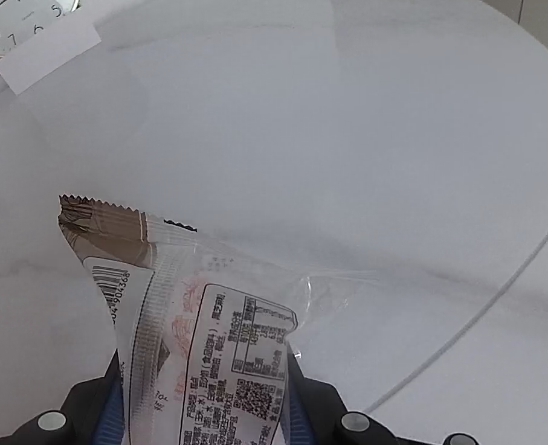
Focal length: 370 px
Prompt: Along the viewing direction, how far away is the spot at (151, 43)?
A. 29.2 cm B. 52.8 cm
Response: B

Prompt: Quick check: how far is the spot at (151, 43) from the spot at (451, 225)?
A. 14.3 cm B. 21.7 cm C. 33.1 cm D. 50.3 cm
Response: D

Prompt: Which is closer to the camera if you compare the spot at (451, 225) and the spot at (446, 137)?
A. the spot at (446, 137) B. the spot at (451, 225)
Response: B

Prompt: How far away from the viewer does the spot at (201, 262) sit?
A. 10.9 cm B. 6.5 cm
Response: A

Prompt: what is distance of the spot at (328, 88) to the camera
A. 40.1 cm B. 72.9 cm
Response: A

